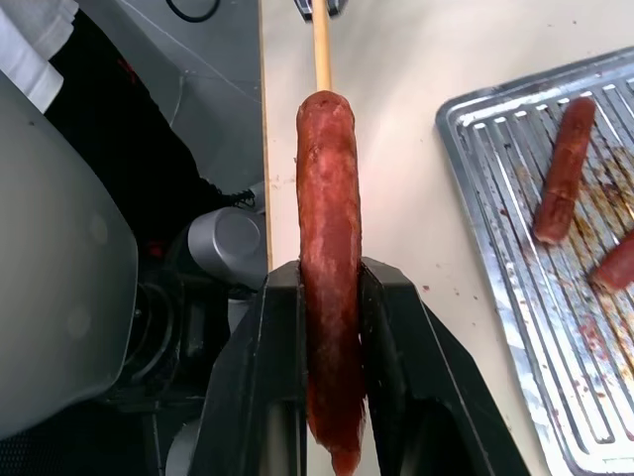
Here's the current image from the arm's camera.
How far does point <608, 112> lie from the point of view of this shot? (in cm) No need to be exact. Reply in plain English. From the lens, point <608, 112> is about 24 cm away.
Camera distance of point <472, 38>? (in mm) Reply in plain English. In this image, the depth of point <472, 38> is roughly 308 mm.
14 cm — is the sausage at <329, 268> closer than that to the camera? yep
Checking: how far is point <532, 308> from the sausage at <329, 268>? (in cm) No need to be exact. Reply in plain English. The distance from point <532, 308> to the sausage at <329, 268> is 18 cm.
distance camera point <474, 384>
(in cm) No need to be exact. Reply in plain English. From the viewpoint of this photo, point <474, 384> is 6 cm away.
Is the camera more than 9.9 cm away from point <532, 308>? yep
